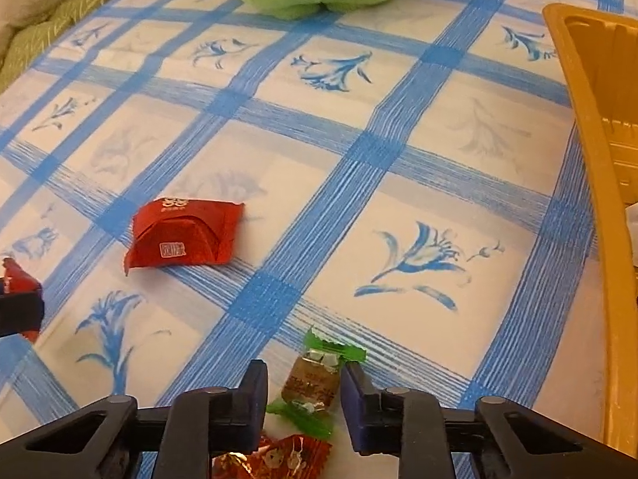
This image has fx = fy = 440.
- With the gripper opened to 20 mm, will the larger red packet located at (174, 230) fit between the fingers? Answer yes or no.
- no
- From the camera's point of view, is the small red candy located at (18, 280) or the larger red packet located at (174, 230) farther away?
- the larger red packet
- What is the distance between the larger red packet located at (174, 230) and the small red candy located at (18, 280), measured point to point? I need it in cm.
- 8.4 cm
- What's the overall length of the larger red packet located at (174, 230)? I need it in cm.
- 5.5 cm
